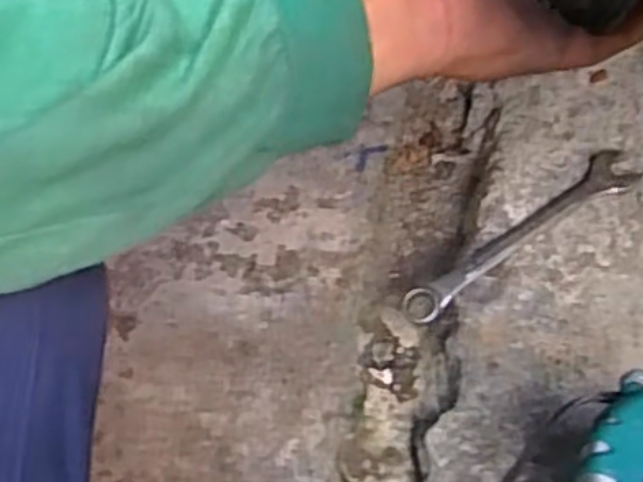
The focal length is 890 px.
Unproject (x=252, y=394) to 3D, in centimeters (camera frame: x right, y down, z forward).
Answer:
(-4.7, 10.5, 61.1)

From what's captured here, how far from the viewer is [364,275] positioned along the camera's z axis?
65.8 centimetres

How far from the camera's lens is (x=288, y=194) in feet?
2.30

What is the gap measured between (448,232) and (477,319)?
0.340 feet

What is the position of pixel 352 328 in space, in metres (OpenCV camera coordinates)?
(0.022, 0.062, 0.633)

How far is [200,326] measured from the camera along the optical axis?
643mm

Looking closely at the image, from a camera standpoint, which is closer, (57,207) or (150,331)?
(57,207)

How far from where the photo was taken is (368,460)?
58.7cm

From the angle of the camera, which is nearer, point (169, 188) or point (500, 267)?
point (169, 188)

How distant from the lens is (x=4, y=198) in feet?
0.90

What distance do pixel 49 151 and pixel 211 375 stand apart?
0.36 m

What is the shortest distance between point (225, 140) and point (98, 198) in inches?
1.90

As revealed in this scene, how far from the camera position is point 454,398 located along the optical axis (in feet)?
1.92

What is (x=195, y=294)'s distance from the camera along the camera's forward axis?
65.8 cm

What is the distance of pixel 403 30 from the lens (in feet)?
1.18

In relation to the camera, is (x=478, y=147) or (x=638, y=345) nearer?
(x=638, y=345)

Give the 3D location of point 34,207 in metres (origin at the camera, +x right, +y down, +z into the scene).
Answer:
(-0.090, -0.010, 0.279)

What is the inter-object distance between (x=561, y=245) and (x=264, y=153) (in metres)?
0.35

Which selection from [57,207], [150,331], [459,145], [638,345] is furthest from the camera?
[459,145]

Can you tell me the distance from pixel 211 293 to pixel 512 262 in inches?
8.57

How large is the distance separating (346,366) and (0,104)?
0.39m

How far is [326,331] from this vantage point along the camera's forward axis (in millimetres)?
632

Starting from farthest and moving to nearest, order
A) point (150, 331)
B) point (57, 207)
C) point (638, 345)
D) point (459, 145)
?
point (459, 145) → point (150, 331) → point (638, 345) → point (57, 207)
